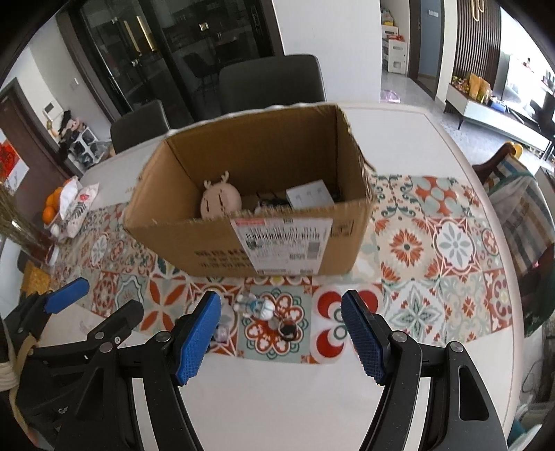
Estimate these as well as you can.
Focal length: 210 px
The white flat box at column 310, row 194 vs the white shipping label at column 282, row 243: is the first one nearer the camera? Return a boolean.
false
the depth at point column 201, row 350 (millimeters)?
Approximately 85 mm.
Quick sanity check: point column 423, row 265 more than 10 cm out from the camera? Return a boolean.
true
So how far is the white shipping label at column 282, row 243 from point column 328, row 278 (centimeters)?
Approximately 11.5 cm.
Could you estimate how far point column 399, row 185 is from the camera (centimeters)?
That's 31.9 cm.
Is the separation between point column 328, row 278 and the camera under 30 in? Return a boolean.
true
